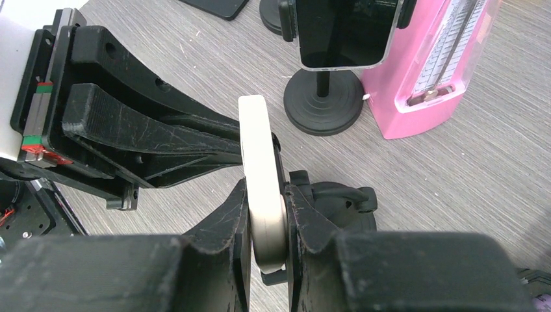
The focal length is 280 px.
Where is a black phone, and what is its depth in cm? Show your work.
Location: (345, 27)
Edge pixels: (297, 35), (391, 35)
Apparent size = 391 - 297 = 94 px
Real size ≈ 7.2 cm
Distance = focal length · real size / apparent size = 280 · 7.2 / 94 = 21.4 cm
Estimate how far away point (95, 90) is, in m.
0.117
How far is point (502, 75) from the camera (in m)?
0.376
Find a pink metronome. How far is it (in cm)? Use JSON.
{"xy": [416, 84], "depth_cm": 29.7}
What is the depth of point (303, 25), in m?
0.210
